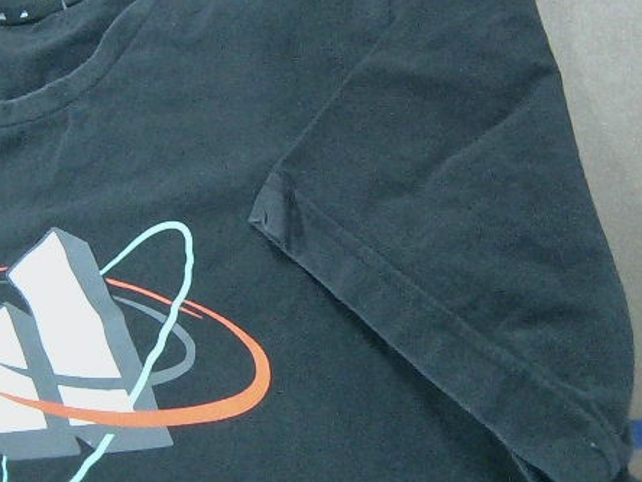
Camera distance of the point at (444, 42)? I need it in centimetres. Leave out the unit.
28.5
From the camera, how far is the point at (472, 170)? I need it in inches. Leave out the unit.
10.6
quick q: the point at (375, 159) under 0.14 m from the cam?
No
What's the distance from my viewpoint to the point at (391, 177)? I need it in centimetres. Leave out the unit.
28.3
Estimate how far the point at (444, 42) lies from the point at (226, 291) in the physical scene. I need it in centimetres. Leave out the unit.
14.7
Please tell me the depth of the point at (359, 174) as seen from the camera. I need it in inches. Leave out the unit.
11.4
